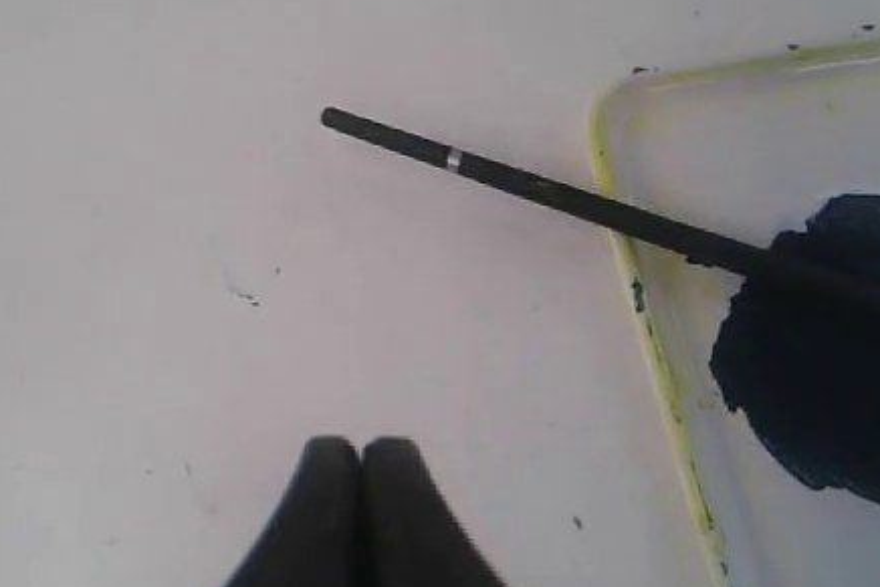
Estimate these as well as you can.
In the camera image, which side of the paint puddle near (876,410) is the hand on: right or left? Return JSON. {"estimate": "left"}
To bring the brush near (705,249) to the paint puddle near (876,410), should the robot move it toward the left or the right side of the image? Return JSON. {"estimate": "right"}
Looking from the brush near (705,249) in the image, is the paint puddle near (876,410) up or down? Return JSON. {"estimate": "down"}
